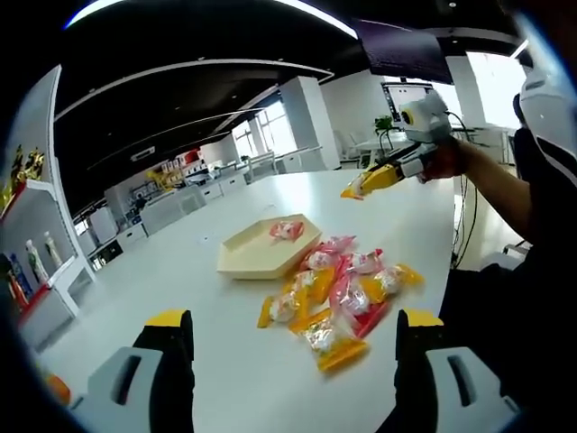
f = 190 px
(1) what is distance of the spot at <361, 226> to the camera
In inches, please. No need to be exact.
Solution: approx. 15in
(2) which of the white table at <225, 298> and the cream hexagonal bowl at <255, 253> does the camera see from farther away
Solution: the cream hexagonal bowl
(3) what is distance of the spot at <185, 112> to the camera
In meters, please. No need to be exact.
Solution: approx. 3.55m
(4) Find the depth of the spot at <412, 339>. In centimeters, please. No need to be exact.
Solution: approx. 6cm
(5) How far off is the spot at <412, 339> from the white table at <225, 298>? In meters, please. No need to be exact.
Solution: approx. 0.28m
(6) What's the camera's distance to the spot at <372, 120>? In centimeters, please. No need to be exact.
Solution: approx. 389cm
